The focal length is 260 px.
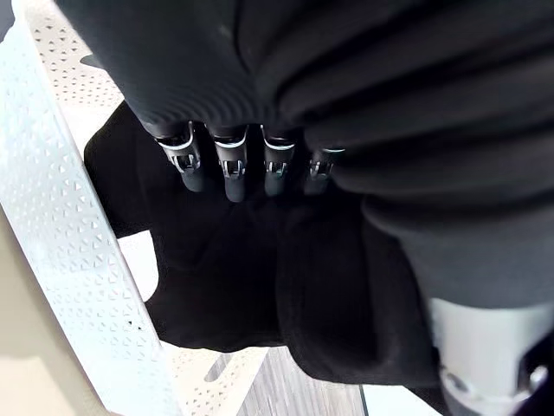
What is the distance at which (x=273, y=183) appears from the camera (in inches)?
5.90

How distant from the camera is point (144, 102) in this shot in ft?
0.284

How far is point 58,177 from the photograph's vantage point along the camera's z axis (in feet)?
0.540

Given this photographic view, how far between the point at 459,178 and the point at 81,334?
0.256m

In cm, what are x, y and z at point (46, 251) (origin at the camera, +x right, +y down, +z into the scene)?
(-16.7, 2.5, 18.4)

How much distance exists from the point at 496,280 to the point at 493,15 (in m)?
0.063

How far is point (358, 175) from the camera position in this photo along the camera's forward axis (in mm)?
80

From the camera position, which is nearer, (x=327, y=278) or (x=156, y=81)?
(x=156, y=81)

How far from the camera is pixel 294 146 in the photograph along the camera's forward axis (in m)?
0.134

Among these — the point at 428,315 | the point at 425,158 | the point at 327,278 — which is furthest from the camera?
the point at 327,278

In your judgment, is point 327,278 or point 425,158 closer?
point 425,158

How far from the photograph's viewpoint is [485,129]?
5.6cm

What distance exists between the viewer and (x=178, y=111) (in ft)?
0.292

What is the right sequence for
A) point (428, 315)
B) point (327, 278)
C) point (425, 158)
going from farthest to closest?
point (327, 278)
point (428, 315)
point (425, 158)

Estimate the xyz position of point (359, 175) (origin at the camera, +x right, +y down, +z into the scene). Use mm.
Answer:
(23, -12, 80)

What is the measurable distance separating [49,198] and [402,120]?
212 millimetres

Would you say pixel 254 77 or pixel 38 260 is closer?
pixel 254 77

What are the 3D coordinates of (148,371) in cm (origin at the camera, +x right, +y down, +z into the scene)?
(-9.4, 10.7, 18.2)

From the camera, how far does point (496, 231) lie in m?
0.063

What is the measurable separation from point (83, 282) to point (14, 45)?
14.7cm

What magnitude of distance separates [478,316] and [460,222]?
1.48 inches

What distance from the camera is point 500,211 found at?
0.203ft

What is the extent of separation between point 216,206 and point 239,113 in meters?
0.118
